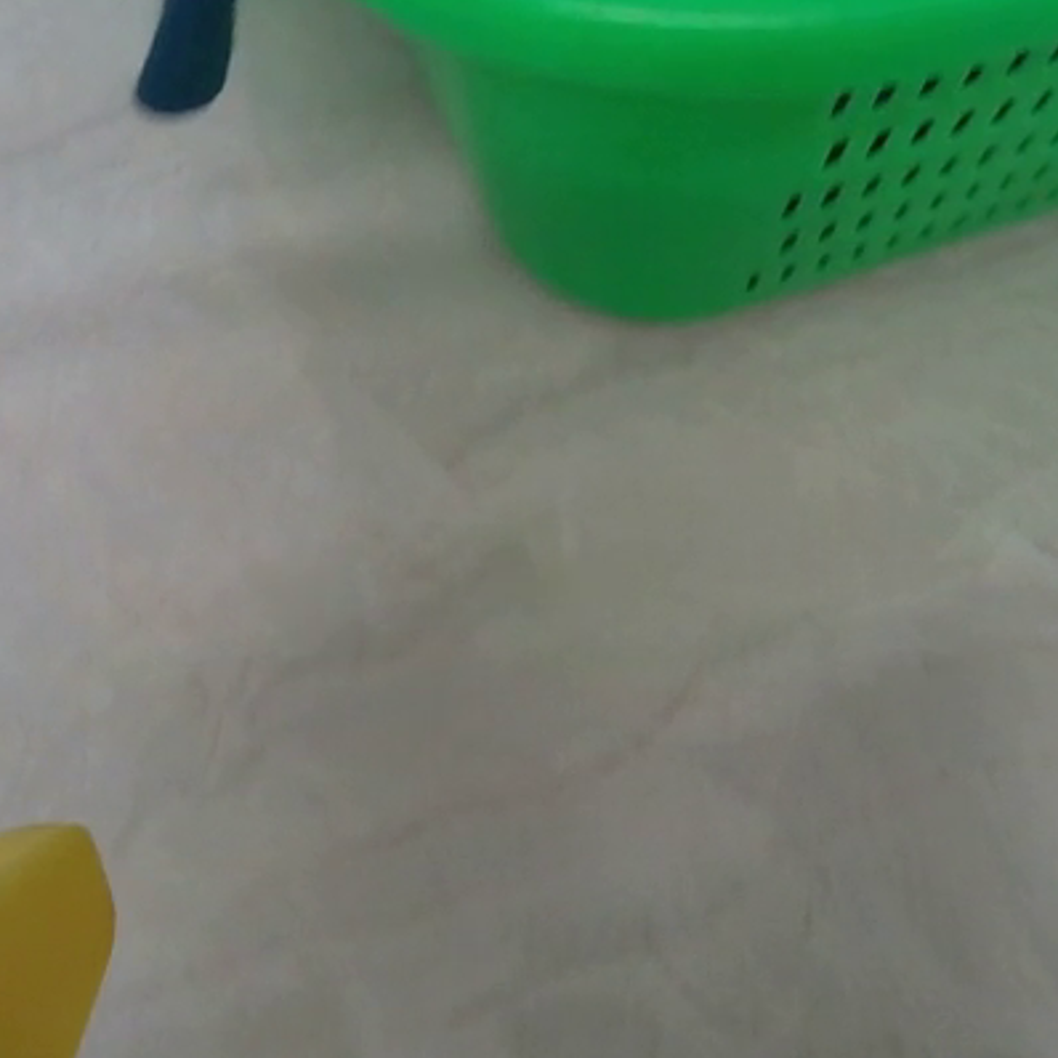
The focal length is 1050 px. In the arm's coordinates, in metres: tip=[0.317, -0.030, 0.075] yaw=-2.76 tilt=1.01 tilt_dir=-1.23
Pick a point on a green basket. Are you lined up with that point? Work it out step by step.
Green basket: at (703, 136)
Going straight down, the gripper lands at: (594, 964)
Offset right in the image ≈ 0.012 m
Offset up in the image ≈ 0.093 m
Image right, in the arm's axes = (cos(yaw), sin(yaw)) = (cos(-2.76), sin(-2.76)) = (-0.928, -0.372)
Image up, in the arm's axes = (-sin(yaw), cos(yaw)) = (0.372, -0.928)
Move = offset right × image right + offset up × image up = 0.012 × (-0.928, -0.372) + 0.093 × (0.372, -0.928) = (0.023, -0.091) m
Goal = tip + move = (0.317, -0.030) + (0.023, -0.091) = (0.340, -0.121) m
Distance to move = √(0.023² + (-0.091)²) = 0.094 m
Lined up (within 0.02 m)? 0.094 ≥ 0.02, so no
